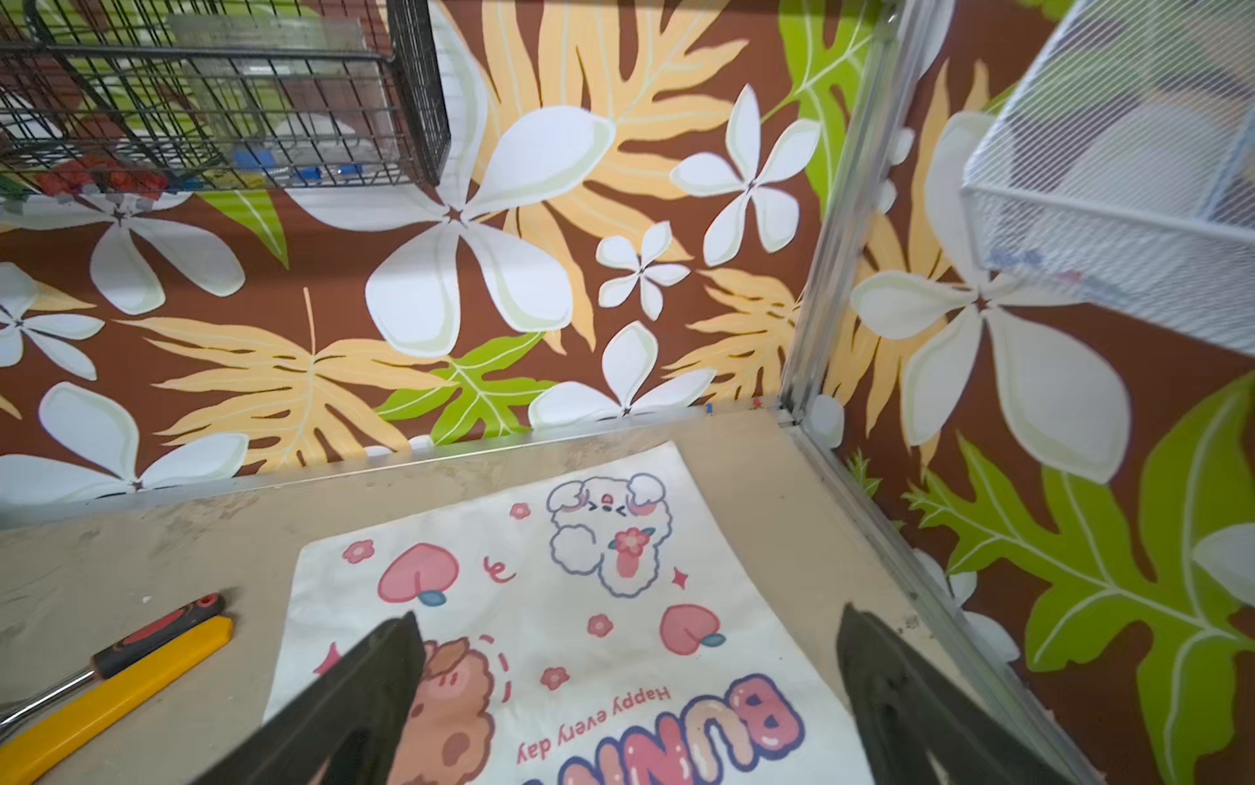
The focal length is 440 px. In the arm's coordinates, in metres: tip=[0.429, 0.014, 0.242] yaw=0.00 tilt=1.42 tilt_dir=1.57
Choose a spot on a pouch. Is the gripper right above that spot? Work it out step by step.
Pouch: pixel (576, 597)
Going straight down, the gripper lands: below the picture
Offset right in the picture ≈ -0.038 m
Offset up in the picture ≈ 0.147 m
Picture right, in the arm's axes = (cos(yaw), sin(yaw)) = (cos(0.00), sin(0.00)) = (1.000, 0.000)
Picture up, in the arm's axes = (-sin(yaw), cos(yaw)) = (0.000, 1.000)
Move = offset right × picture right + offset up × picture up = -0.038 × (1.000, 0.000) + 0.147 × (0.000, 1.000) = (-0.038, 0.147) m
New position = tip + move = (0.429, 0.014) + (-0.038, 0.147) = (0.391, 0.161) m
Distance to move = √((-0.038)² + 0.147²) = 0.152 m
Lined up (within 0.02 m)? 0.152 ≥ 0.02, so no
